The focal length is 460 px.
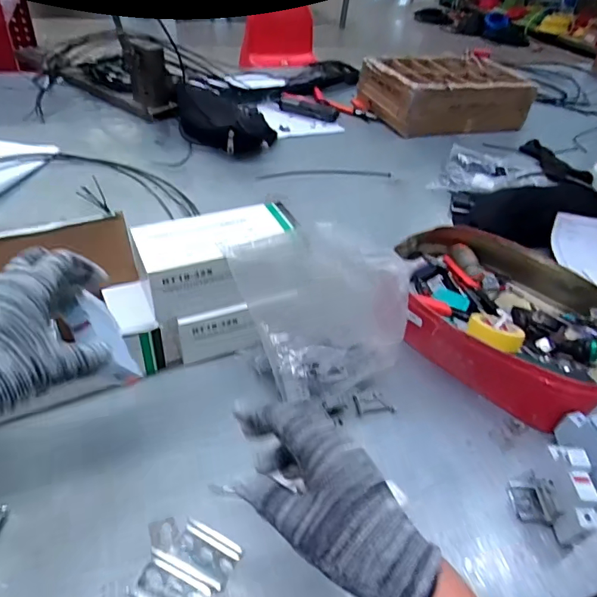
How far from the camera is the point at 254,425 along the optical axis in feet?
1.09

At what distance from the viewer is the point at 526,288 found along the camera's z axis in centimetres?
70.2

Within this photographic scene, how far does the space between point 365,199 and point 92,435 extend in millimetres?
660

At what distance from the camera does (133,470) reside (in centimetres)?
44.8

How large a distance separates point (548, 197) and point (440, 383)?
15.41 inches

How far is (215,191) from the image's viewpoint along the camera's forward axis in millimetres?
837

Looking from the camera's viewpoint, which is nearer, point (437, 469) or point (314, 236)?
point (437, 469)

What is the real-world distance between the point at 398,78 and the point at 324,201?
436mm

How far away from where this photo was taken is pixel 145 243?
50.1cm

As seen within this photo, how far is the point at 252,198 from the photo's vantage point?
33.38 inches

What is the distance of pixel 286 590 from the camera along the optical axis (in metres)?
0.38

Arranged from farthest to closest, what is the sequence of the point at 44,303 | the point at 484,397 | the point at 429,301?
1. the point at 429,301
2. the point at 484,397
3. the point at 44,303

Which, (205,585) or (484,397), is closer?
(205,585)

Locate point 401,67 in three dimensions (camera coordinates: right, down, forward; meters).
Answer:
(0.256, -0.577, 1.151)

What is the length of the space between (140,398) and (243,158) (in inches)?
22.91

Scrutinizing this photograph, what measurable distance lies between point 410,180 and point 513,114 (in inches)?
18.38

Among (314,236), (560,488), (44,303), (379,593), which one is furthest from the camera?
(314,236)

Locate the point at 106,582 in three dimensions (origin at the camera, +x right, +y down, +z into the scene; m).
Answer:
(-0.154, 0.228, 0.371)

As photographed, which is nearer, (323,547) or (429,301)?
(323,547)

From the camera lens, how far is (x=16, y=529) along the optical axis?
39.3 cm

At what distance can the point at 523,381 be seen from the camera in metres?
0.50

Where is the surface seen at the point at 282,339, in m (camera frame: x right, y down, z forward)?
(-0.018, 0.045, 0.506)

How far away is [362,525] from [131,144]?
91.7cm
